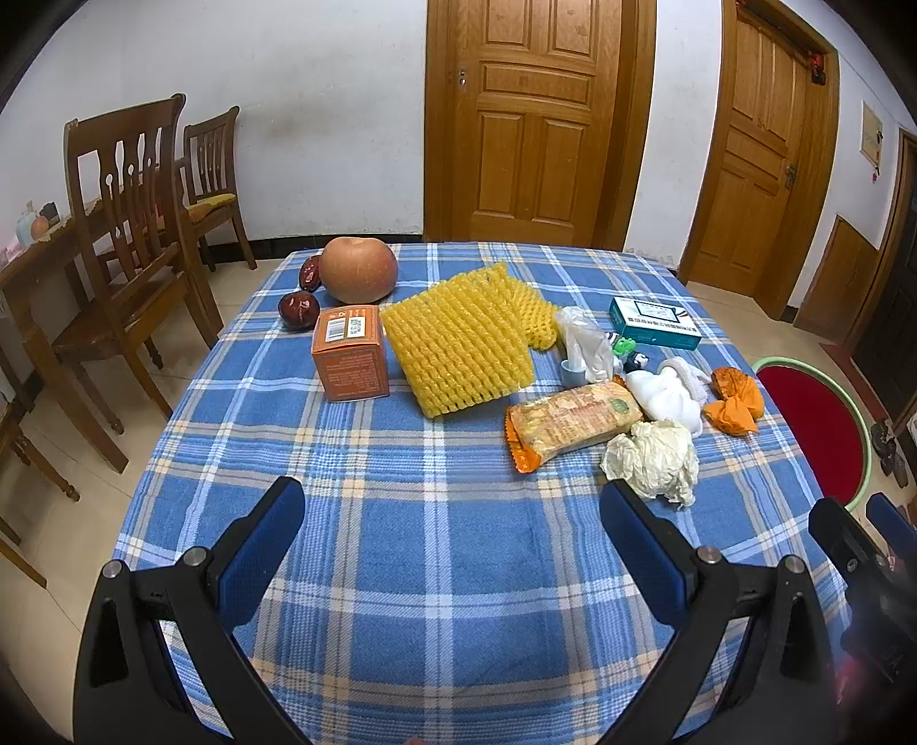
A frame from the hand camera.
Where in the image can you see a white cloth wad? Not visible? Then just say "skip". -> 667,390
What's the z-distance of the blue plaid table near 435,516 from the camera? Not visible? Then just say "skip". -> 17.8 centimeters
